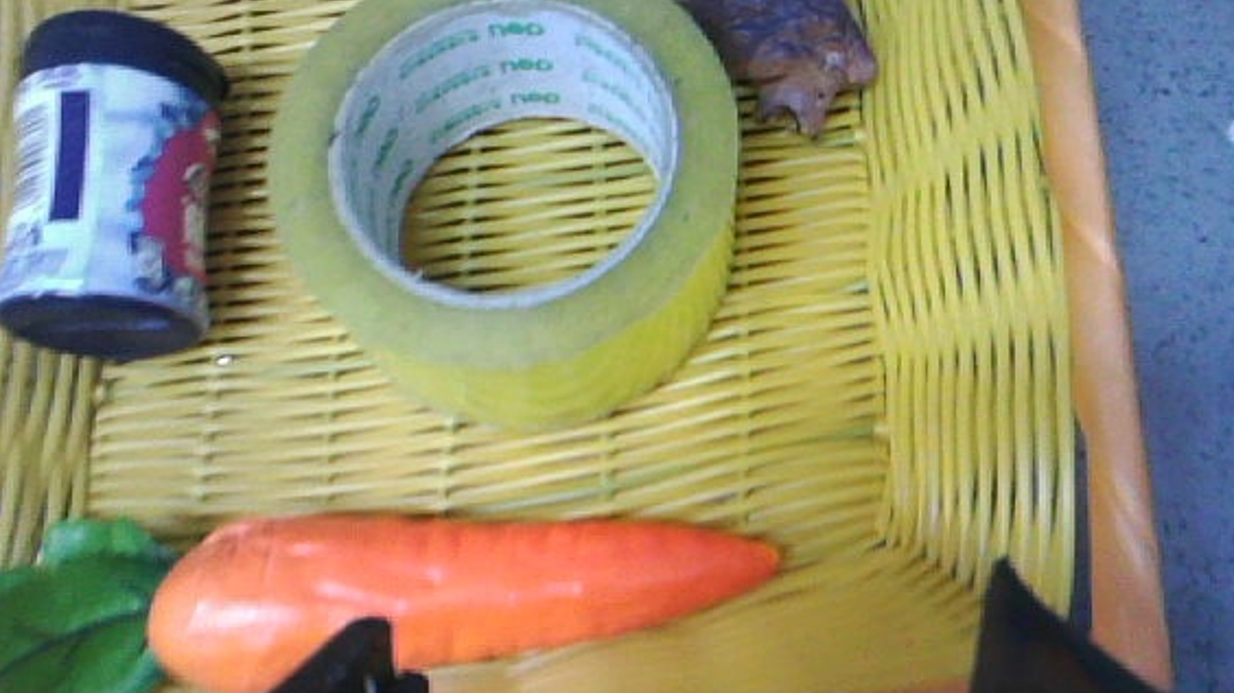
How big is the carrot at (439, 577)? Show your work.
Actual size ≈ 12.8 cm
Opposite edges: (148, 624), (721, 533)
Apparent size = √((721 - 148)² + (624 - 533)²) = 580 px
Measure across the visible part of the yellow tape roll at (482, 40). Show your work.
Actual size ≈ 10.7 cm
Opposite edges: (272, 189), (734, 189)
Apparent size = 734 - 272 = 462 px
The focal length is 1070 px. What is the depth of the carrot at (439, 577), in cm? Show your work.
Distance from the camera = focal length · actual size / apparent size = 1070 · 12.8 / 580 = 23.6 cm
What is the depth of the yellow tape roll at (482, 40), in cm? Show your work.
Distance from the camera = focal length · actual size / apparent size = 1070 · 10.7 / 462 = 24.8 cm
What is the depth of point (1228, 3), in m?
0.32
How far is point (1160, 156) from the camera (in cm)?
30.8
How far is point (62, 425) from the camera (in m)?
0.28
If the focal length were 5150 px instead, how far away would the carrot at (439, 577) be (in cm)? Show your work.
Distance from the camera = focal length · actual size / apparent size = 5150 · 12.8 / 580 = 113.7 cm
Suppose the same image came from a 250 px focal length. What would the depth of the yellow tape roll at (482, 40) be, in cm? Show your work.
Distance from the camera = focal length · actual size / apparent size = 250 · 10.7 / 462 = 5.8 cm
